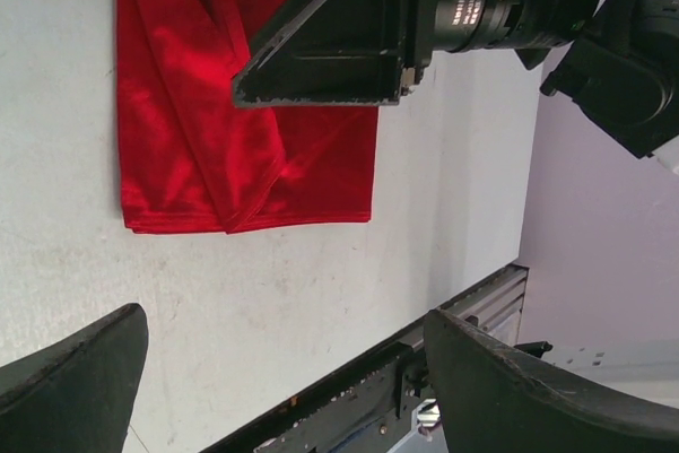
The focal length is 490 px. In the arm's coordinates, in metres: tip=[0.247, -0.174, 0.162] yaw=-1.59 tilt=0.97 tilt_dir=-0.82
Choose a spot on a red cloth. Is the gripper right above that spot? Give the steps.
Red cloth: pixel (229, 168)
Going straight down, the gripper lands at: (68, 242)
Error right in the image ≈ 0.093 m
Error up in the image ≈ 0.033 m
Image right, in the arm's axes = (cos(yaw), sin(yaw)) = (cos(-1.59), sin(-1.59)) = (-0.019, -1.000)
Image up, in the arm's axes = (-sin(yaw), cos(yaw)) = (1.000, -0.019)
Move = error right * image right + error up * image up = 0.093 * (-0.019, -1.000) + 0.033 * (1.000, -0.019) = (0.031, -0.094) m
Goal = tip + move = (0.247, -0.174) + (0.031, -0.094) = (0.278, -0.268) m
Distance to move = sqrt(0.031^2 + (-0.094)^2) = 0.099 m
Lined up (within 0.02 m)? 0.099 >= 0.02, so no
